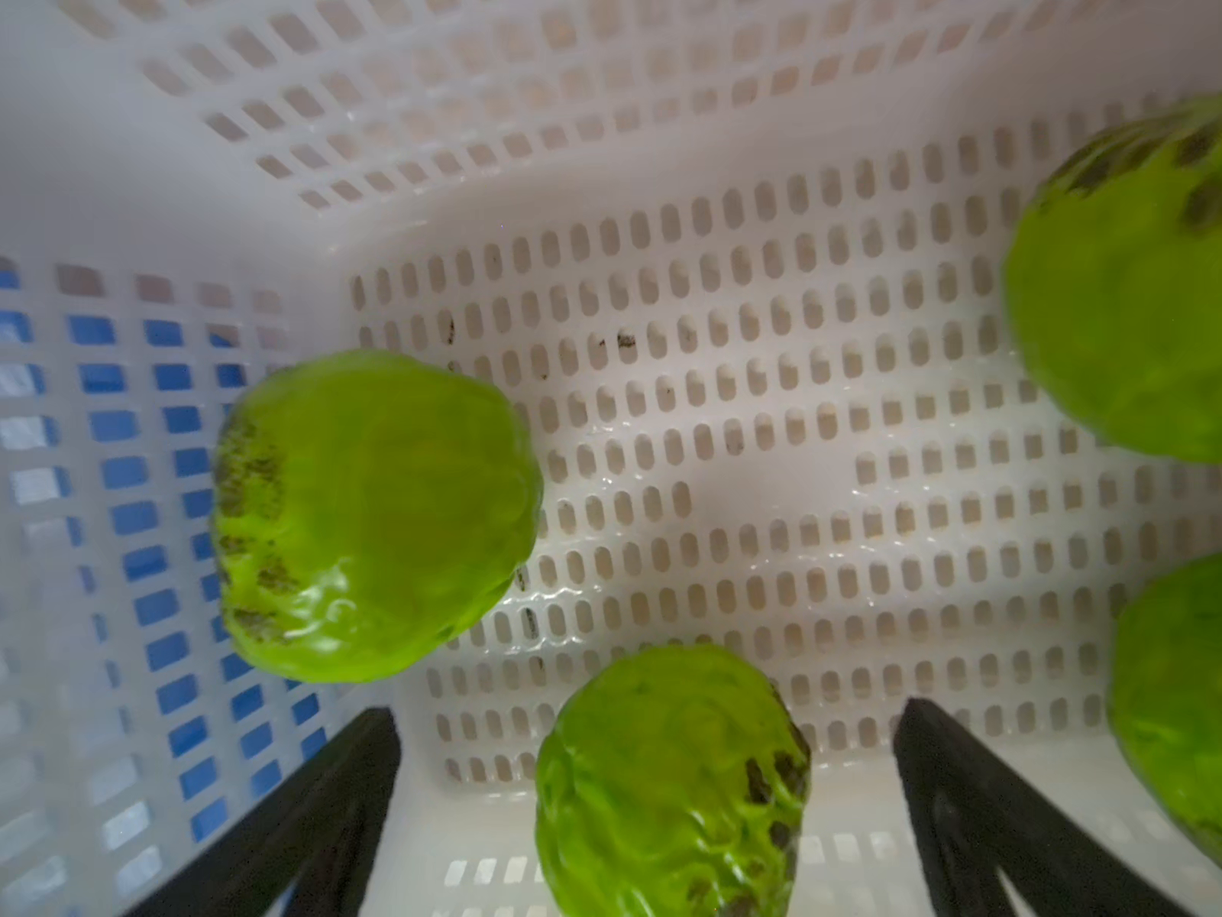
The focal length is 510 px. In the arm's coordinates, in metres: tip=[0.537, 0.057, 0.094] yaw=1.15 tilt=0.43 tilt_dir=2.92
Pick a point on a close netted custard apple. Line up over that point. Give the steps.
Close netted custard apple: at (379, 485)
Going straight down, the gripper lands at: (660, 606)
Offset right in the picture ≈ -0.055 m
Offset up in the picture ≈ 0.044 m
Picture right, in the arm's axes = (cos(yaw), sin(yaw)) = (cos(1.15), sin(1.15)) = (0.408, 0.913)
Picture up, in the arm's axes = (-sin(yaw), cos(yaw)) = (-0.913, 0.408)
Move = offset right * picture right + offset up * picture up = -0.055 * (0.408, 0.913) + 0.044 * (-0.913, 0.408) = (-0.063, -0.032) m
New position = tip + move = (0.537, 0.057) + (-0.063, -0.032) = (0.474, 0.025) m
Distance to move = sqrt((-0.063)^2 + (-0.032)^2) = 0.071 m
Lined up before moving (within 0.02 m)? 0.071 >= 0.02, so no
